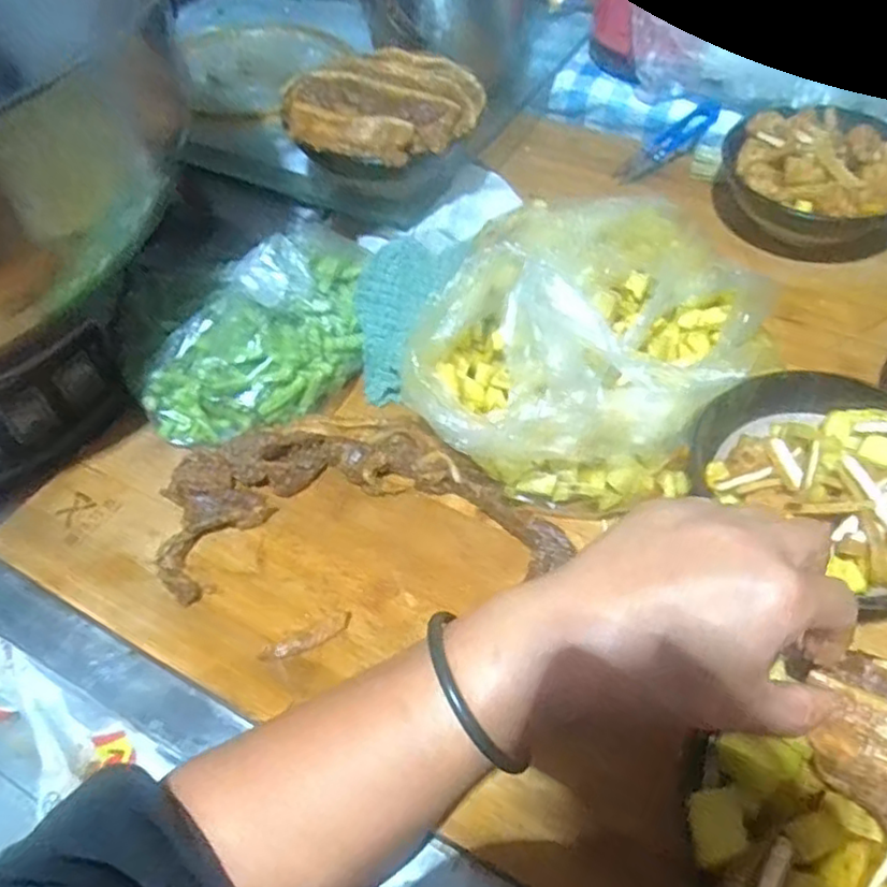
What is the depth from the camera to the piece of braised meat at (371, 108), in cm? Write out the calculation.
Edge pixels: (286, 89), (477, 124)
True size parallel to the image plane ≈ 12.4 cm
Size in the image = √((477 - 286)² + (124 - 89)²) = 194 px
Focal length ≈ 730 px
Depth = focal length · true size / size in the image = 730 · 12.4 / 194 = 46.7 cm
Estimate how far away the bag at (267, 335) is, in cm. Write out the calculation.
Edge pixels: (152, 424), (367, 254)
True size parallel to the image plane ≈ 16.5 cm
Size in the image = √((367 - 152)² + (424 - 254)²) = 274 px
Depth = focal length · true size / size in the image = 730 · 16.5 / 274 = 44.0 cm
